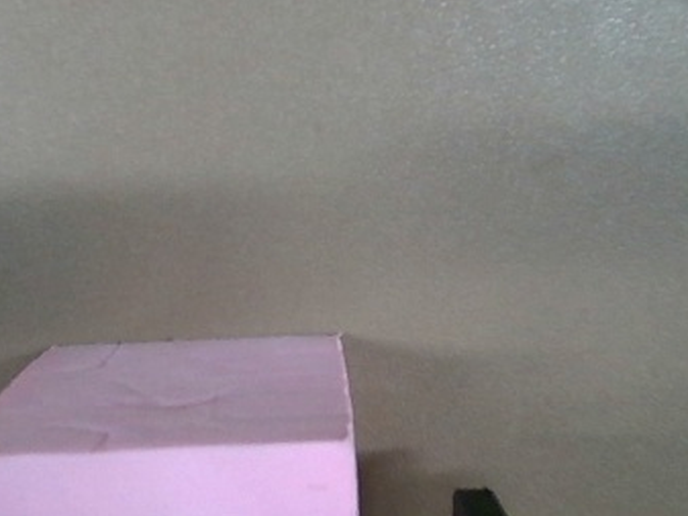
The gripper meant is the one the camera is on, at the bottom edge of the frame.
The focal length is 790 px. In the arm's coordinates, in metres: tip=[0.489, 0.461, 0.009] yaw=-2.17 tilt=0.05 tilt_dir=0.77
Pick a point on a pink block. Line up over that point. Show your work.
Pink block: pixel (145, 506)
Where the gripper would land: (224, 500)
Gap right in the picture ≈ -0.005 m
Gap up in the picture ≈ 0.022 m
Picture right, in the arm's axes = (cos(yaw), sin(yaw)) = (cos(-2.17), sin(-2.17)) = (-0.564, -0.826)
Picture up, in the arm's axes = (-sin(yaw), cos(yaw)) = (0.826, -0.564)
Move = gap right × picture right + gap up × picture up = -0.005 × (-0.564, -0.826) + 0.022 × (0.826, -0.564) = (0.021, -0.008) m
New position = tip + move = (0.489, 0.461) + (0.021, -0.008) = (0.510, 0.453) m
Length of the move = √(0.021² + (-0.008)²) = 0.022 m
Lined up before moving (within 0.02 m)? 0.022 ≥ 0.02, so no
